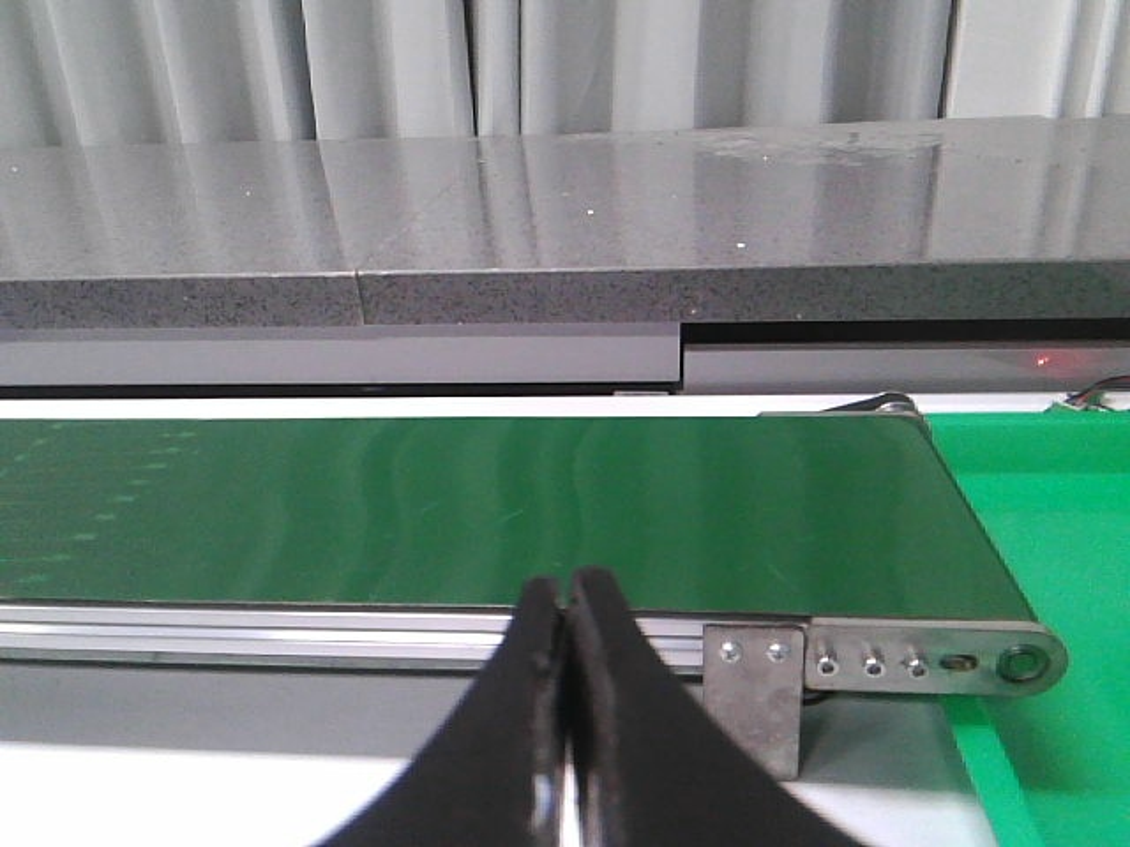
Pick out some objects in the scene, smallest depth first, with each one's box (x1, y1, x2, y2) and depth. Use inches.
1. gray stone slab: [0, 274, 360, 330]; 23.8 in
2. white curtain: [0, 0, 1130, 146]; 47.3 in

